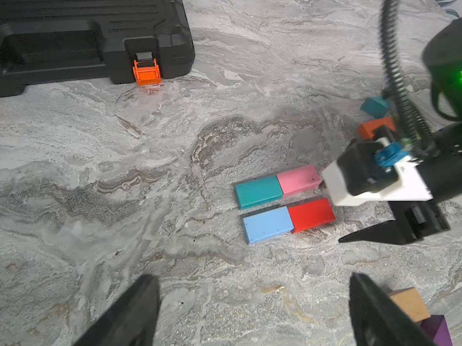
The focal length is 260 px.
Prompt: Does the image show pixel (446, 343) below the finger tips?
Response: yes

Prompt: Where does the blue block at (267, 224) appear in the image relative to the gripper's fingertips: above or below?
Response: above

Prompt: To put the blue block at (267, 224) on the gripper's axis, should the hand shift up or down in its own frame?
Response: down

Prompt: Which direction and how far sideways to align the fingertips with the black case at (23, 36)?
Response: 308 mm to the left

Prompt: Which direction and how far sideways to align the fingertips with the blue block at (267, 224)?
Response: 15 mm to the right

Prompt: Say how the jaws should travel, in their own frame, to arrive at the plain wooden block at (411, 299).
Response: 175 mm to the right, 193 mm down and 125 mm forward

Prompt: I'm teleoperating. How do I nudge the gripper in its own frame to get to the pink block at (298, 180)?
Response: 61 mm to the right, 124 mm down and 243 mm forward

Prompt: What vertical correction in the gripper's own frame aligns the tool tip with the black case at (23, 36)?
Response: 46 mm up

